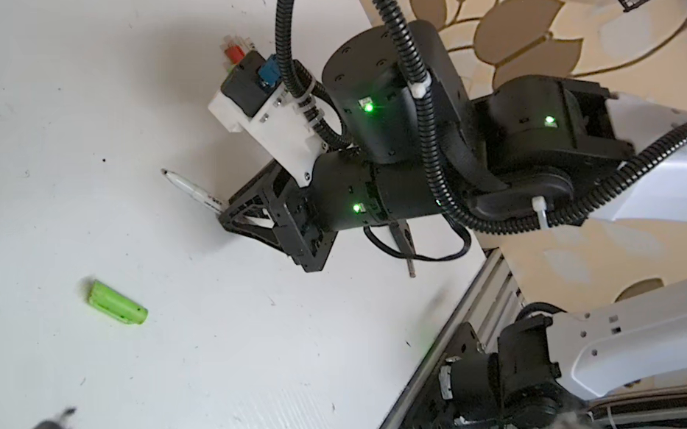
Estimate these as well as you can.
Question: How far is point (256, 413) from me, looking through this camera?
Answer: approx. 39.9 cm

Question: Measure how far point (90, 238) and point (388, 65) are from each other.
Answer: approx. 23.2 cm

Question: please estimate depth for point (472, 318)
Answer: approx. 70.0 cm

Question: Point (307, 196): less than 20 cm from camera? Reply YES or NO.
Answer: NO

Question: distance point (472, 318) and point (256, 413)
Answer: approx. 38.8 cm

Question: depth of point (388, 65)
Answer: approx. 26.8 cm

